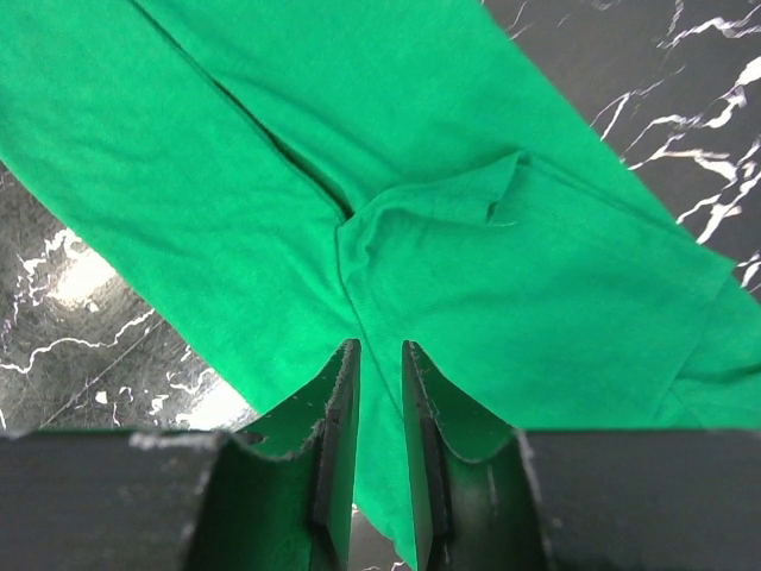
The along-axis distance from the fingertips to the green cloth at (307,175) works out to 0.106 meters.
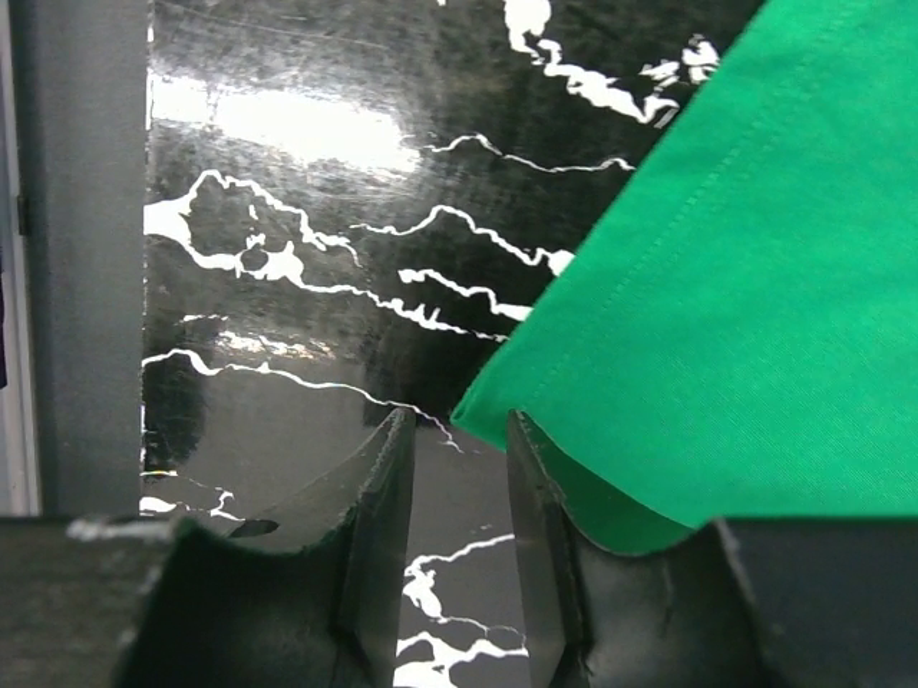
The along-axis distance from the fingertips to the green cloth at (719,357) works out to 0.013 meters.
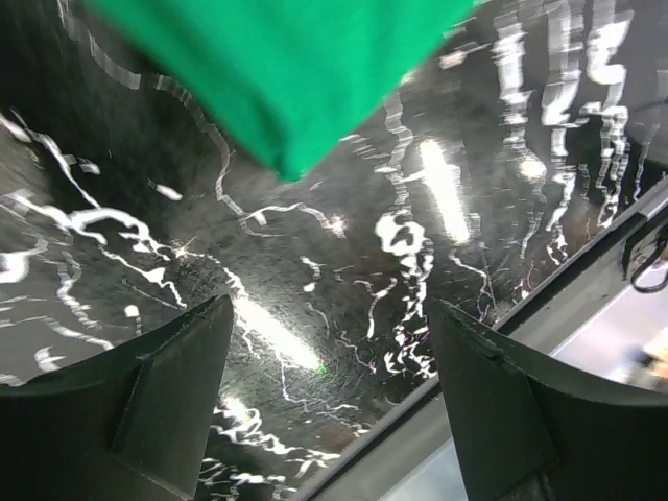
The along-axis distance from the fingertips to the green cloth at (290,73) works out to 0.054 meters.
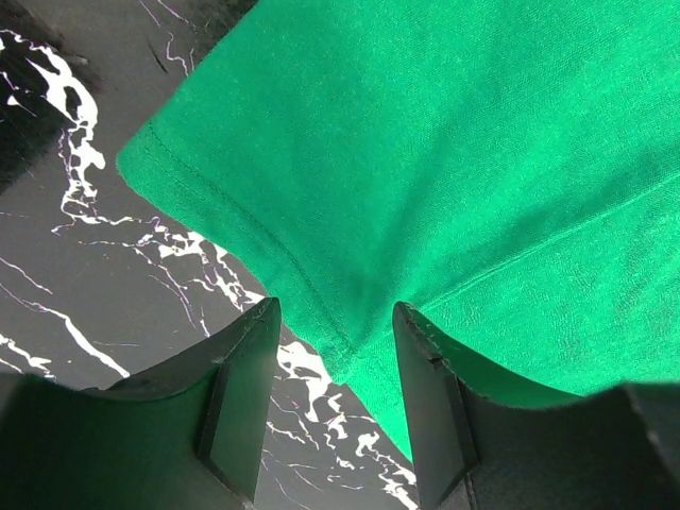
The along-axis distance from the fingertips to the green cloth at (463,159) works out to 0.038 meters.
